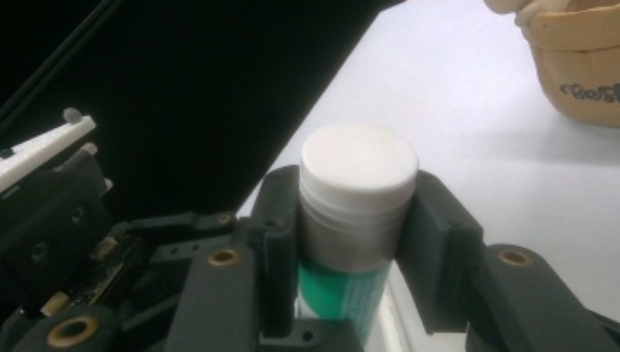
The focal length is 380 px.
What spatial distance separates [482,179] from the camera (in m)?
0.233

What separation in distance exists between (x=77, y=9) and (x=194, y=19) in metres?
0.306

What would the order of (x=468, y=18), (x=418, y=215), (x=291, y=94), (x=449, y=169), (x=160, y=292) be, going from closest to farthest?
(x=418, y=215)
(x=160, y=292)
(x=449, y=169)
(x=468, y=18)
(x=291, y=94)

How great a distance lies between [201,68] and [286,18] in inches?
11.74

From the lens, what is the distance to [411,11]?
476 mm

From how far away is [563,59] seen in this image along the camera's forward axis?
0.555 feet

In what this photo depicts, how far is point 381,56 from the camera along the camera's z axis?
1.495 feet

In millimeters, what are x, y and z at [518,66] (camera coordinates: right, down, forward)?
(152, -79, 270)

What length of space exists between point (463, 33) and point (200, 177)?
95.8cm

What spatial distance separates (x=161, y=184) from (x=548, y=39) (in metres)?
1.116

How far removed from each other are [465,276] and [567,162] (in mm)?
166

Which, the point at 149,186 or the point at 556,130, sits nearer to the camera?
the point at 556,130

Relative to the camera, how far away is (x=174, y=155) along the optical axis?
1125 mm

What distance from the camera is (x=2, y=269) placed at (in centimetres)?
12.1

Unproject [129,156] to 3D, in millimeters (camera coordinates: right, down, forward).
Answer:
(-523, -55, 1088)

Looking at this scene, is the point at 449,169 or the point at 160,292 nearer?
the point at 160,292

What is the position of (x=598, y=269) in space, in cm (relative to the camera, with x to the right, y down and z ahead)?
(12.3, 4.0, 15.9)

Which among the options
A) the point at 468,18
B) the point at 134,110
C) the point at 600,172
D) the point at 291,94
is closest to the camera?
the point at 600,172

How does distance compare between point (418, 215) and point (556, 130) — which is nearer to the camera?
point (418, 215)

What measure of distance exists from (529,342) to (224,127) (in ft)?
3.792

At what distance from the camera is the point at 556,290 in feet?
0.199

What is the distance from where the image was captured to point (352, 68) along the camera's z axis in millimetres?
496

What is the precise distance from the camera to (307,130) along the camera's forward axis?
48.2 cm
